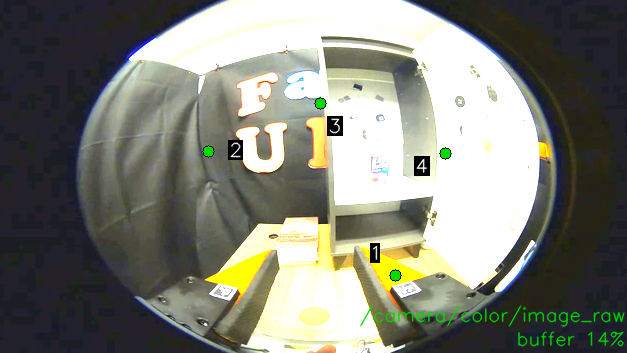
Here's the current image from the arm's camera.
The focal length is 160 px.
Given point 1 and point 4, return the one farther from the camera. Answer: point 4
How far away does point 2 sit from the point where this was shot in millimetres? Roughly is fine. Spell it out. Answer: eight hundred eighty-four millimetres
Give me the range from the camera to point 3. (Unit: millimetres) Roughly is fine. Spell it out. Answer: eight hundred thirty-eight millimetres
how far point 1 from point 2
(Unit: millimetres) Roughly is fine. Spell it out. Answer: one thousand one hundred twenty-five millimetres
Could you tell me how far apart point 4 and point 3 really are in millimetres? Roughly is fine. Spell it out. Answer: seven hundred twenty millimetres
